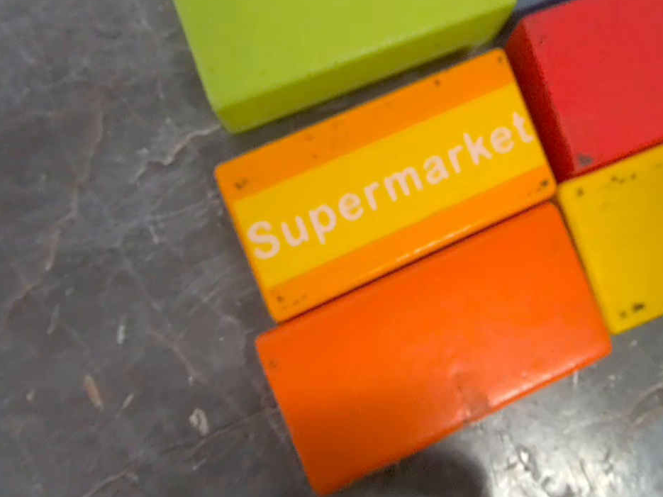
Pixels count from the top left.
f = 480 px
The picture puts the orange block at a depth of 8.7 centimetres.
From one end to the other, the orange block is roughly 6.0 centimetres.
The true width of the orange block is 2.9 centimetres.
